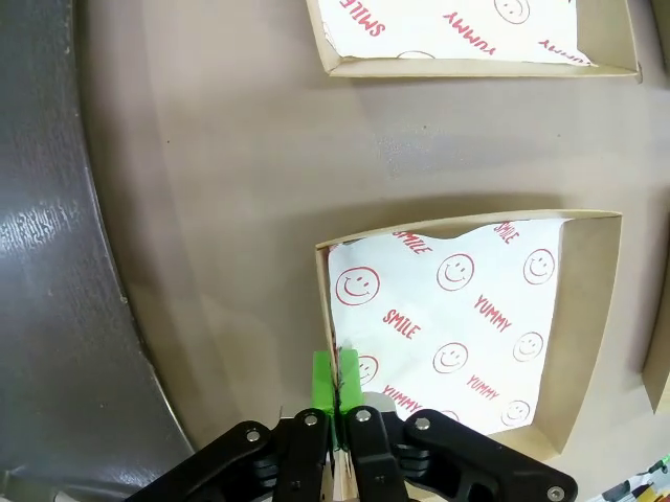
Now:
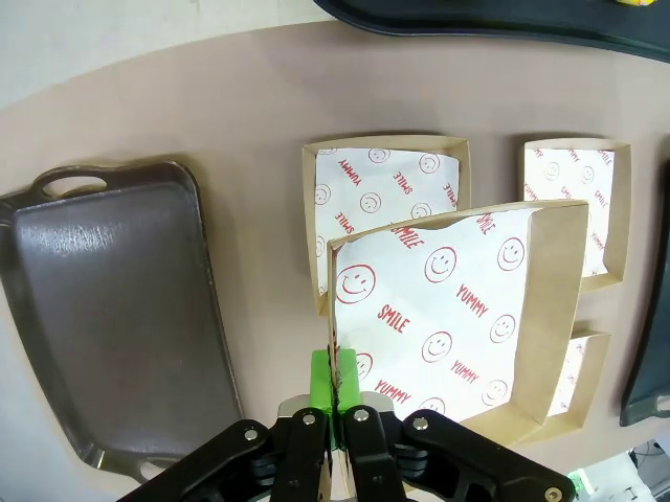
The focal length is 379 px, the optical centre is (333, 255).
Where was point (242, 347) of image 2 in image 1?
[158, 232]
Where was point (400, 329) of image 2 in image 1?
moved
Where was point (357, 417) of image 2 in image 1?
on the gripper
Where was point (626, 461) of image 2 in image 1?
out of view
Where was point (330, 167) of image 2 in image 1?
out of view
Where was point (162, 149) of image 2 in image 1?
out of view
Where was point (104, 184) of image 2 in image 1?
out of view
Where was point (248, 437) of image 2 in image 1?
on the gripper
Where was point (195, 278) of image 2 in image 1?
[65, 84]
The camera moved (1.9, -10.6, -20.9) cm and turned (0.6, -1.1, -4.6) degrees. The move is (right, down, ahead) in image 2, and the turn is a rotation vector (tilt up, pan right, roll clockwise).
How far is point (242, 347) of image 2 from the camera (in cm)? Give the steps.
Same point in image 1: (158, 232)
Lens distortion: too large to triangulate
Depth ~ 36.3 cm
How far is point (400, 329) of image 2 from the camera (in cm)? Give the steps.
Same point in image 1: it moved, so can't triangulate
Depth ~ 15.5 cm
